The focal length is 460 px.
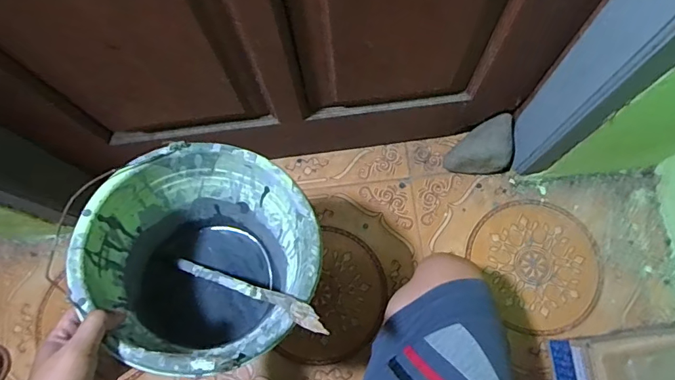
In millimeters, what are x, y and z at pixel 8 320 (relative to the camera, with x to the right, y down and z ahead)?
(-602, 239, 843)

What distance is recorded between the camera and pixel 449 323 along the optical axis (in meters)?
0.566

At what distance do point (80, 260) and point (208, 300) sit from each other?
19.6 cm

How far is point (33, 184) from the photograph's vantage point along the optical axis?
78.5 cm

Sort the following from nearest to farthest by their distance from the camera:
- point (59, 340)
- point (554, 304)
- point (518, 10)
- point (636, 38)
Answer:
point (59, 340) < point (636, 38) < point (518, 10) < point (554, 304)

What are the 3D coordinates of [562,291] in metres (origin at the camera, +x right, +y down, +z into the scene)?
(0.413, 0.186, 0.823)

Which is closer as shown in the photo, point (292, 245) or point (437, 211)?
point (292, 245)

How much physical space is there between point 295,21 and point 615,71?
0.379 metres

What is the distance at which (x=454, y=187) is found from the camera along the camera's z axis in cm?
88.8

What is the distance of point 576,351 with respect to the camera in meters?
0.683

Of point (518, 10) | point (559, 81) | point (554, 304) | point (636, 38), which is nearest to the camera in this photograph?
point (636, 38)

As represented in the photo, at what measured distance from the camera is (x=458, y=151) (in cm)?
84.6

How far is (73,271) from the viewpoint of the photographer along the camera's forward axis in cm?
43.9

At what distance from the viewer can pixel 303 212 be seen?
51.2cm

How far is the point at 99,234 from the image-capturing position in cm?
48.4

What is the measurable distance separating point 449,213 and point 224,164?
486 mm

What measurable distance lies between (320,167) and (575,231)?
1.650 feet

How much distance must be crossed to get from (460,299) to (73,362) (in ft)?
1.407

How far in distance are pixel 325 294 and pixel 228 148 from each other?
39.7 centimetres

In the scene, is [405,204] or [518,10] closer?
[518,10]

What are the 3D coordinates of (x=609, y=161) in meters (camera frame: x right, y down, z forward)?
(0.512, -0.054, 0.849)

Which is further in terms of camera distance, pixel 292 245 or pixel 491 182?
pixel 491 182

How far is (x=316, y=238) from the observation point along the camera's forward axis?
0.500 meters
